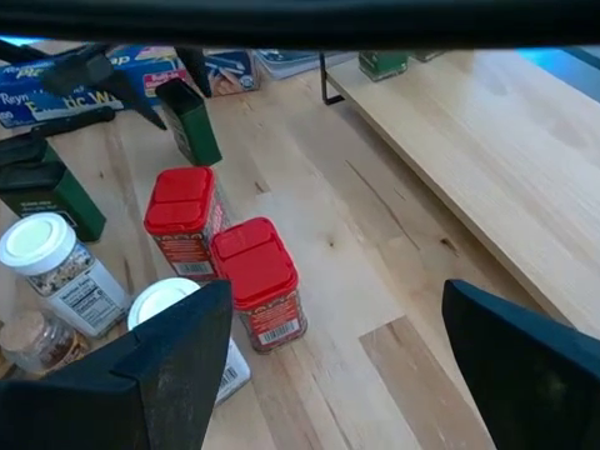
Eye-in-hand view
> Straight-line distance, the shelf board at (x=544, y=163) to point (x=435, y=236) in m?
0.112 m
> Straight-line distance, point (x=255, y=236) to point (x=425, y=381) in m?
0.158 m
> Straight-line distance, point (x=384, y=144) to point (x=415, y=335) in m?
0.221 m
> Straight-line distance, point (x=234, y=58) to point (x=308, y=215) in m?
0.238 m
